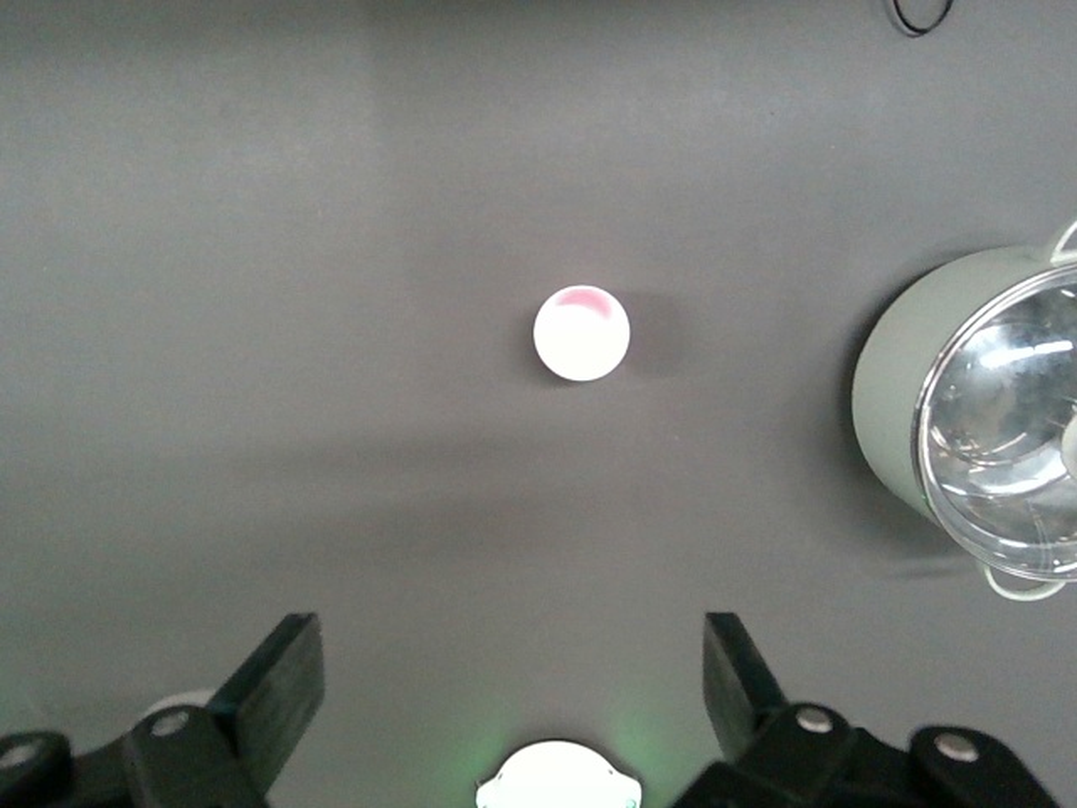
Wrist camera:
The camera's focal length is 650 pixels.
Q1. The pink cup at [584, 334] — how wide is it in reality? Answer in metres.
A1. approximately 0.080 meters

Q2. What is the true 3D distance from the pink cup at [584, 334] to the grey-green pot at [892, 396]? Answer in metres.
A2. approximately 0.251 meters

